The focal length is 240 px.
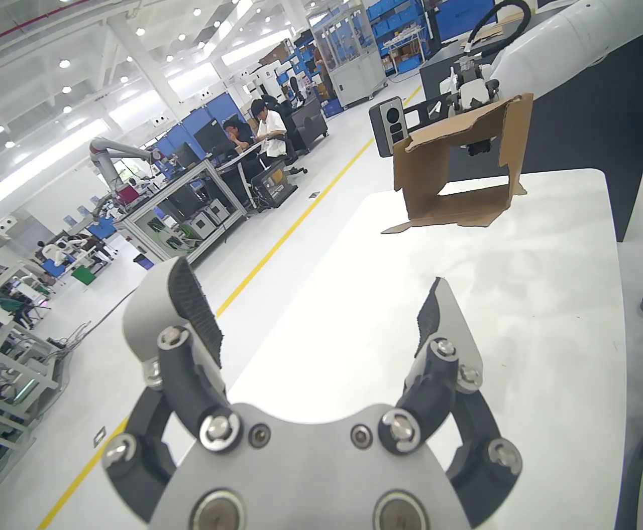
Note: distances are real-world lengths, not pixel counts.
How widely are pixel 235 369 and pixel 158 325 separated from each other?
159.5cm

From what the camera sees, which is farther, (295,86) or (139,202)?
(295,86)

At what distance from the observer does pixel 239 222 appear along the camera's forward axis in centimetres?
331.6

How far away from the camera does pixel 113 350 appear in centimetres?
251.9

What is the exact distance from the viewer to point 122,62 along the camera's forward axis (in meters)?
4.966

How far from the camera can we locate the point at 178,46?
209.72 inches

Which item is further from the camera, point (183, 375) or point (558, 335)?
point (558, 335)

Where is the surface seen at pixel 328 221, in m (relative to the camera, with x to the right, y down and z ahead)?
(0.138, -0.430, 2.205)

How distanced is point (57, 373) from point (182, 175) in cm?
303.1

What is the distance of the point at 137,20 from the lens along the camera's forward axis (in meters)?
4.188

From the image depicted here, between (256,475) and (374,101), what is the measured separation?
545.5cm

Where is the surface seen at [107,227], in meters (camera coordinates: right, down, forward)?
(-5.252, -1.027, 5.859)

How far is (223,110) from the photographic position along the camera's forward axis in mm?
5158

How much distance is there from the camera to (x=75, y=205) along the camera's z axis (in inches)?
209.11

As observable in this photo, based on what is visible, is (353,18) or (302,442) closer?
(302,442)

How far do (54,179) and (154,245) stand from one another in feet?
17.051

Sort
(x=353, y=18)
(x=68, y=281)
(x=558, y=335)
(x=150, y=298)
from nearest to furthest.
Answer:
1. (x=150, y=298)
2. (x=558, y=335)
3. (x=353, y=18)
4. (x=68, y=281)

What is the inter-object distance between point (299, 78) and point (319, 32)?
967mm

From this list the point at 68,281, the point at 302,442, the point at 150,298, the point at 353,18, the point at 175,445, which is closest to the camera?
the point at 302,442

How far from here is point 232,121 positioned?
11.262 feet

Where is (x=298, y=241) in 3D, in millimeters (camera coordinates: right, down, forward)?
(-138, -241, 2202)

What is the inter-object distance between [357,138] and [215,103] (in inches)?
144.39

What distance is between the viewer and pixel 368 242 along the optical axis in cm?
66.7
